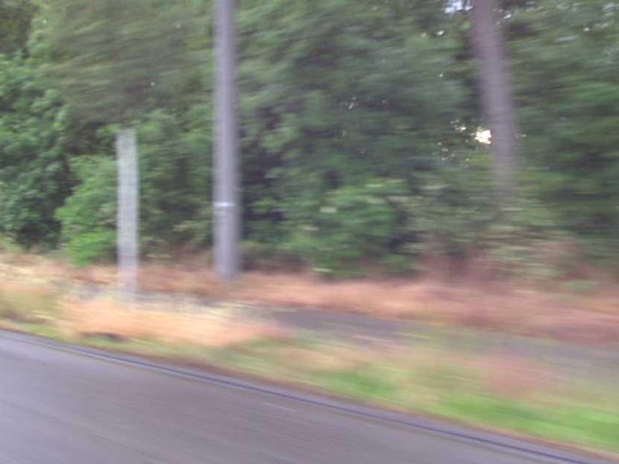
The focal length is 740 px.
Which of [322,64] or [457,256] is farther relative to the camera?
[322,64]

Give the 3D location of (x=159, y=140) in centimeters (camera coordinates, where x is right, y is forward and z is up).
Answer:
(-355, 1750, 213)

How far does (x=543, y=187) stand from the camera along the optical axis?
1251 centimetres

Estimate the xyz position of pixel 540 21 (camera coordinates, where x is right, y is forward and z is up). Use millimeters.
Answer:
(4417, 13815, 3892)

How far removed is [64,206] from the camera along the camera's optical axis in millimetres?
23297

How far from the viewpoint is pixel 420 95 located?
16505mm

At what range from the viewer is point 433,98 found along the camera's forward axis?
1406cm

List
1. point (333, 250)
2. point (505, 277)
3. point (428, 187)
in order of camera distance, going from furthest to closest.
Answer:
1. point (333, 250)
2. point (428, 187)
3. point (505, 277)

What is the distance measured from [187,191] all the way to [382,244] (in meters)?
6.41

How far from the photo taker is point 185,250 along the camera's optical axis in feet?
56.6

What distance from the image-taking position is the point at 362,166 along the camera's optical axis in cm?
1438

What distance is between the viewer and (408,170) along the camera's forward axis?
1452cm

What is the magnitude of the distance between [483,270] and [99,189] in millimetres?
12785

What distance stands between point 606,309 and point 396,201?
16.7 feet

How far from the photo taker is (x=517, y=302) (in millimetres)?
9862

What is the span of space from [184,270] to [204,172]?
3.79 m

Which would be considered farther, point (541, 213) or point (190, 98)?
point (541, 213)

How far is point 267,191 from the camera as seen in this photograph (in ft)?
60.7

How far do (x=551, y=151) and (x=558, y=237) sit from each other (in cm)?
365

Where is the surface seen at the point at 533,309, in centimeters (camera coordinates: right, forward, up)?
(289, 956, -97)

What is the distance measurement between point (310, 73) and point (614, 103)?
5.79 metres

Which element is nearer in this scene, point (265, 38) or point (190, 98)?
point (190, 98)

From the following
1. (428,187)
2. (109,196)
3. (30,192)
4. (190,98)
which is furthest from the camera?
(30,192)
